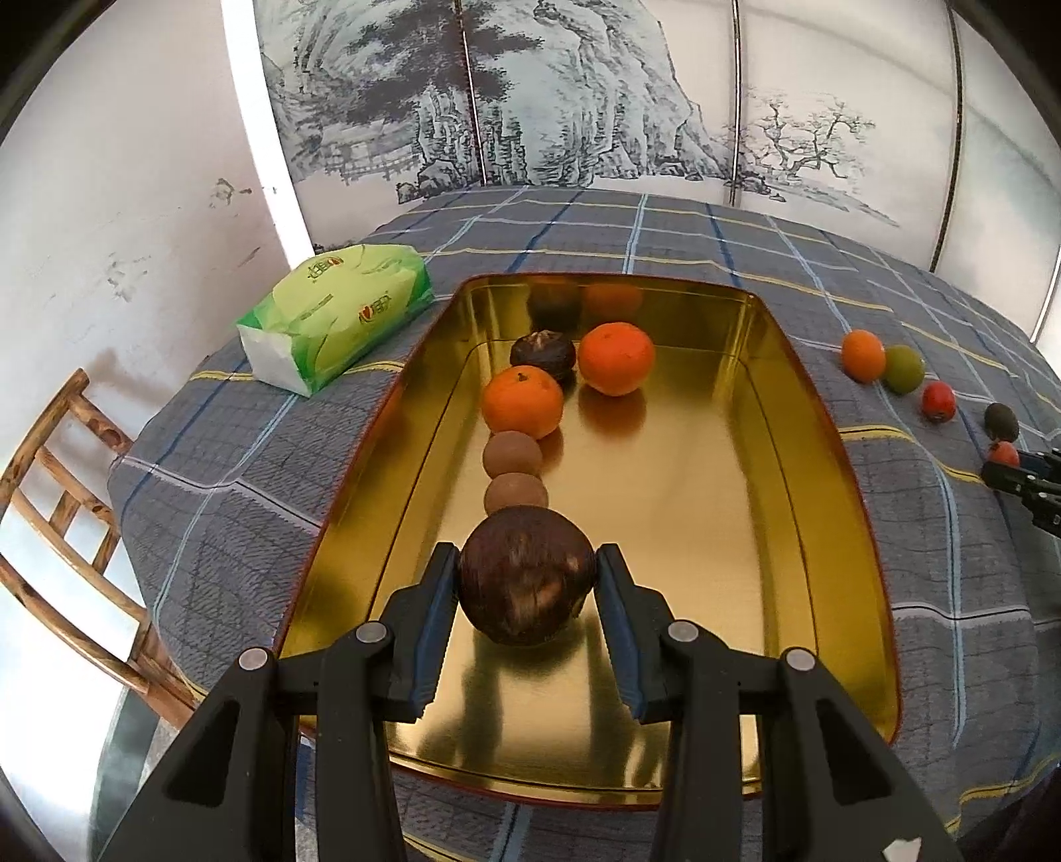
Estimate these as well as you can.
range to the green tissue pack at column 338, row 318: 9.1in.
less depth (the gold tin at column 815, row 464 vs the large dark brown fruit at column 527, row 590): The large dark brown fruit.
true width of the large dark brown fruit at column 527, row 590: 1.4in.
